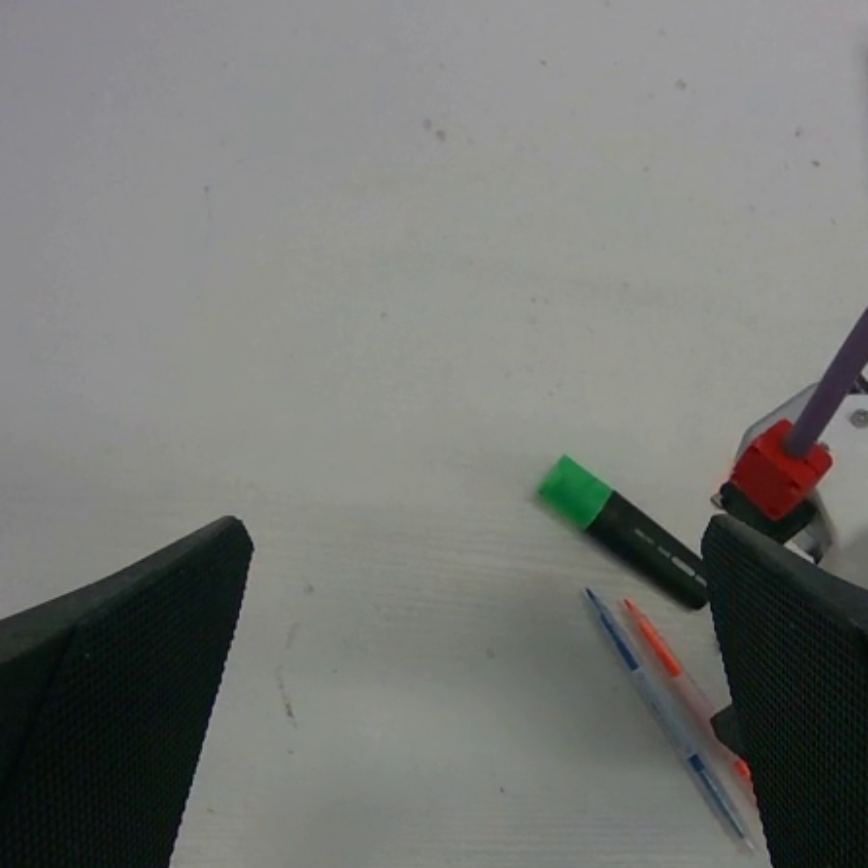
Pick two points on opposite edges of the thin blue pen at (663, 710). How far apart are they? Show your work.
Actual span: about 14.5 cm
Edges: (585, 588), (752, 848)
Span in the image = sqrt((752 - 585)^2 + (848 - 588)^2) = 309 px
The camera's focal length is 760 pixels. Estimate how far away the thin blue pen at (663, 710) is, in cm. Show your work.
Depth = focal length * actual span / span in the image = 760 * 14.5 / 309 = 35.7 cm
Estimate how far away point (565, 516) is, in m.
0.399
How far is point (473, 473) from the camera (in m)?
0.398
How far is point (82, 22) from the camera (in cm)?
44.5
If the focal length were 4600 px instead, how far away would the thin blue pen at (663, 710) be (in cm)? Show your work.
Depth = focal length * actual span / span in the image = 4600 * 14.5 / 309 = 215.9 cm
